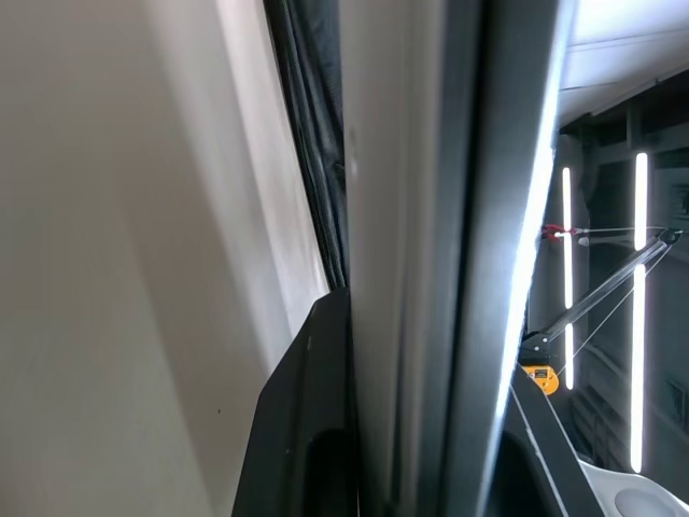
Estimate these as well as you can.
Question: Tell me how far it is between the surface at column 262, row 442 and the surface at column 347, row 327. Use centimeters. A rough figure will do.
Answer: 2 centimeters

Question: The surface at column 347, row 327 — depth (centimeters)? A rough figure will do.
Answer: 7 centimeters

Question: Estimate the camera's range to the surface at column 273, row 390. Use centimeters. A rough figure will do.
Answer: 7 centimeters

